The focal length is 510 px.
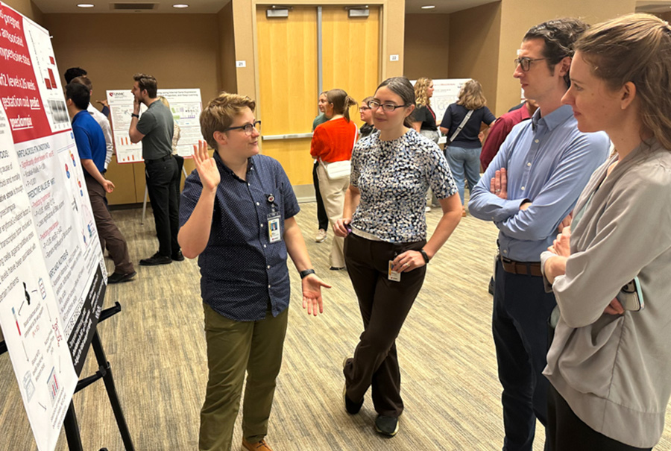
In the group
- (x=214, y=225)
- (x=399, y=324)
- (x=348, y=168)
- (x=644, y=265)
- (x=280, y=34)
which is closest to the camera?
(x=644, y=265)

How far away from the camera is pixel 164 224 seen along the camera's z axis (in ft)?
16.4

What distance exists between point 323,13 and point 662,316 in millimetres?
6839

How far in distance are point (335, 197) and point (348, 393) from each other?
256 centimetres

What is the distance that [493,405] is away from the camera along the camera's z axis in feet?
8.59

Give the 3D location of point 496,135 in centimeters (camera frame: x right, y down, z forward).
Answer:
(123, -69, 391)

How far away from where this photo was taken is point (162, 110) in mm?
4805

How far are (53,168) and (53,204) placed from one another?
13 cm

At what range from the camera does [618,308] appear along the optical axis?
108 centimetres

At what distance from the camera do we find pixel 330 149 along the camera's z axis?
4.67 m

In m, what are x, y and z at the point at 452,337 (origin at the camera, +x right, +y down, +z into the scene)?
(0.77, 0.73, 3.37)

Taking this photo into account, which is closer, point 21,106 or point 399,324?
point 21,106

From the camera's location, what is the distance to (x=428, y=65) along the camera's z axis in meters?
10.1

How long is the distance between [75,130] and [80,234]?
2.70m

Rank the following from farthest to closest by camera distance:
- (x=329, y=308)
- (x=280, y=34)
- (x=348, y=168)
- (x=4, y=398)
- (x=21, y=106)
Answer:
1. (x=280, y=34)
2. (x=348, y=168)
3. (x=329, y=308)
4. (x=4, y=398)
5. (x=21, y=106)

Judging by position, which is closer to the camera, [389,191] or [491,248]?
[389,191]

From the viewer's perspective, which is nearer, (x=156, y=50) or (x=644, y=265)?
(x=644, y=265)

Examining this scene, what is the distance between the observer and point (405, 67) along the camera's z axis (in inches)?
392

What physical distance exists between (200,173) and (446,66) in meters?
9.37

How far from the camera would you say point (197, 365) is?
3.09 meters

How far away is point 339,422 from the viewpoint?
2.51m

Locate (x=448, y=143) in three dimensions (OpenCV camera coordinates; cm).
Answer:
(143, -103, 648)

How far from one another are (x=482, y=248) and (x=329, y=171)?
1849 millimetres
